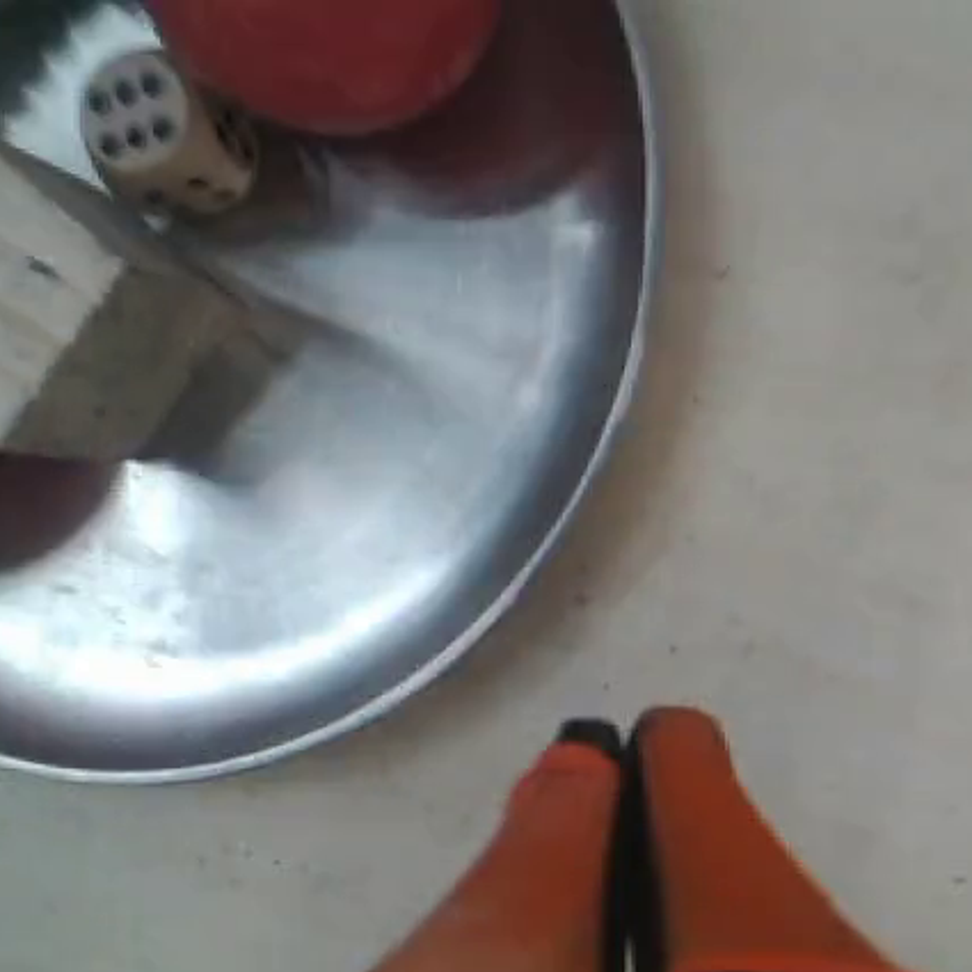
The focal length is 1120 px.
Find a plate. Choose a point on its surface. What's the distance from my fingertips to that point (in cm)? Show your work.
Where the fingertips would meet: at (629, 800), depth ≈ 12.0 cm
Plate: at (204, 607), depth ≈ 28.2 cm
Ahead = object depth - fingertip depth = 28.2 - 12.0 = 16.2 cm
Right of the fingertips ≈ -10.7 cm
Down from the fingertips ≈ -0.5 cm
Total distance = √(ahead² + right² + down²) = √(16.2² + (-10.7)² + (-0.5)²) = 19.4 cm
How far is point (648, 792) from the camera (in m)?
0.100
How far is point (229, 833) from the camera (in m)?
0.289
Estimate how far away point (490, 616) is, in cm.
25.9
